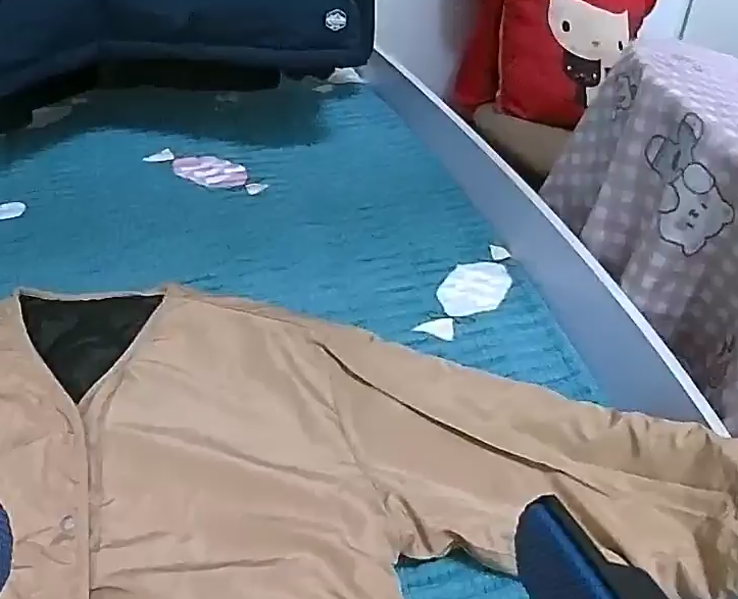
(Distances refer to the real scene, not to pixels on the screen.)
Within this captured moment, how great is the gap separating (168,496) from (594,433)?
316 millimetres

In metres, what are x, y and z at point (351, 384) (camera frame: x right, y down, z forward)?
(-0.013, 0.067, 0.495)

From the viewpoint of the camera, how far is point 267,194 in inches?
28.79

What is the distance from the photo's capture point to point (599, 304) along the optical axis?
56.6cm

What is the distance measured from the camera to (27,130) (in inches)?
31.11

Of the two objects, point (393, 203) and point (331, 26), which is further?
point (393, 203)

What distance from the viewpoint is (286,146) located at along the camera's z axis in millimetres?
821

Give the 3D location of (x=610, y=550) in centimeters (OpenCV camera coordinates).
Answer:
(18.3, 17.8, 41.1)

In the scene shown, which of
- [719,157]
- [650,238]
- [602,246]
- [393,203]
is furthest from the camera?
[393,203]

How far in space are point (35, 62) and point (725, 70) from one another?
2.620ft

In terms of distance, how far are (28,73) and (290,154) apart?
1.147ft

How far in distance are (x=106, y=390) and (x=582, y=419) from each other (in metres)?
0.372

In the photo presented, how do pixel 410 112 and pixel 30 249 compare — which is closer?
pixel 30 249

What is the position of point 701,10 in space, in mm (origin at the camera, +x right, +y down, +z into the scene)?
(869, -719, 1311)

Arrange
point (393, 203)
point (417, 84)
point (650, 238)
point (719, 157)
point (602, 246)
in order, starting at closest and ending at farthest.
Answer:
point (719, 157), point (650, 238), point (602, 246), point (393, 203), point (417, 84)

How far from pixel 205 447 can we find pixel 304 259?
27.0 cm

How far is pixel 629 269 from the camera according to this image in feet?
1.812

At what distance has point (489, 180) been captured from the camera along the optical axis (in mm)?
727

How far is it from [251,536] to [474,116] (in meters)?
0.936

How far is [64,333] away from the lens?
50.7 centimetres

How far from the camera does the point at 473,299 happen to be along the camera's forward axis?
63.5 centimetres

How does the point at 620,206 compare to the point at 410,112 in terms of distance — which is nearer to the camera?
the point at 620,206

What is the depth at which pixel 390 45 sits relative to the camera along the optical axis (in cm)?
116.0
